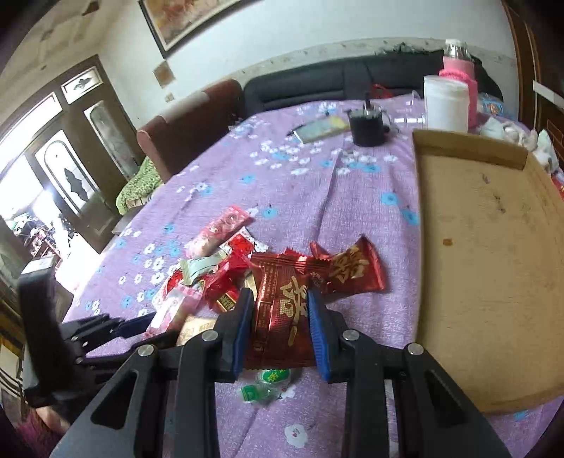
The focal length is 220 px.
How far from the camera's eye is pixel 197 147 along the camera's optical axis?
4.421ft

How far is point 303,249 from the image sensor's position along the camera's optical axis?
0.692ft

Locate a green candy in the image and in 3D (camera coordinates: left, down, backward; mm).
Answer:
(268, 384), at (8, 105, -127)

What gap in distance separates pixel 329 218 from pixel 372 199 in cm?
5.4

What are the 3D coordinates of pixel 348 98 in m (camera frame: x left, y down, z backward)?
(-0.420, -0.849, -1.081)

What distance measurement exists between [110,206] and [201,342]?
132.32 inches

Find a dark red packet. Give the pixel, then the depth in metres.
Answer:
(282,303), 0.112 metres

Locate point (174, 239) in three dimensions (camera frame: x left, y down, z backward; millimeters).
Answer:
(162, 4, -305)

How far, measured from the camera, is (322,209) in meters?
0.239

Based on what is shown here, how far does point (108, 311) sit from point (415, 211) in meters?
0.434

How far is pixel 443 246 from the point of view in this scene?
153 mm

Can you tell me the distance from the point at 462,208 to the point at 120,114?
371.4 centimetres

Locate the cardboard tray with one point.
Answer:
[494, 247]

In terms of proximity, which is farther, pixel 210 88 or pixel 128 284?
pixel 210 88

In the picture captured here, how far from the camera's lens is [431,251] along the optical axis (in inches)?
6.14

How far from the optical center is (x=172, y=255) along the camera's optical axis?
0.279m

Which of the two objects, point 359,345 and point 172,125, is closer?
point 359,345

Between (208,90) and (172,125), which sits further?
(208,90)

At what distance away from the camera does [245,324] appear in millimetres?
95

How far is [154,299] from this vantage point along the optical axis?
0.230 metres
